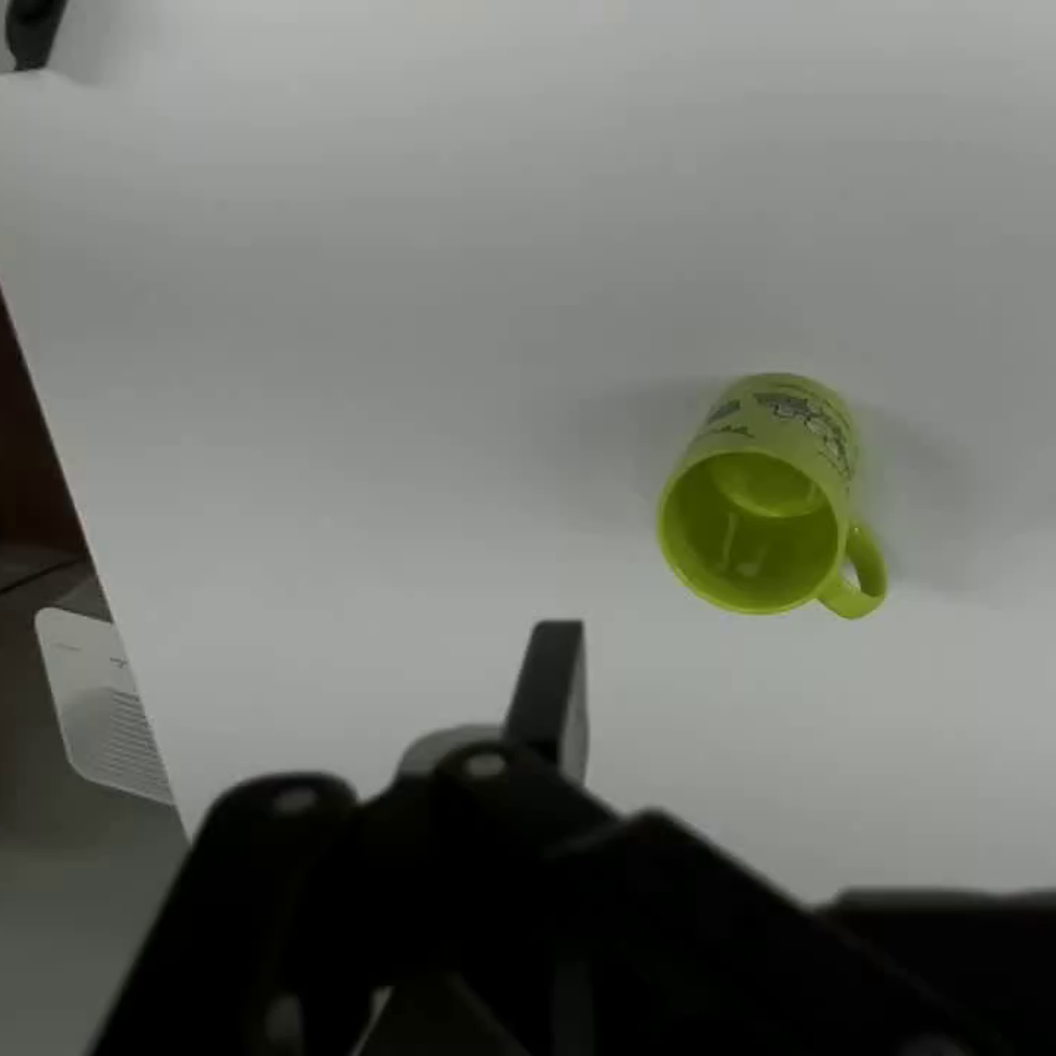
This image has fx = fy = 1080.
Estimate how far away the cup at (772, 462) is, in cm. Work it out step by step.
Real span: about 12.0 cm
Endpoints: (772, 374), (772, 612)
Span in pixels = 612 - 374 = 238 px
Distance from the camera = focal length * real span / span in pixels = 1080 * 12.0 / 238 = 54.5 cm
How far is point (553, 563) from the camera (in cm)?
63.9
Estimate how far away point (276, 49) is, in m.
0.52
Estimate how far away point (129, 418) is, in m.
0.66
